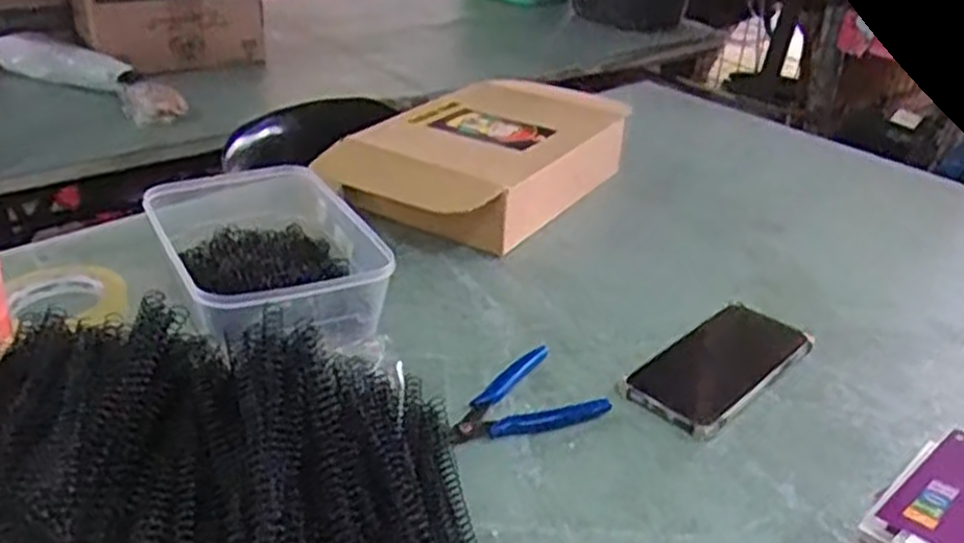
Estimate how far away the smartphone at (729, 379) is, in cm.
67.2
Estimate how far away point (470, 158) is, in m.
0.915
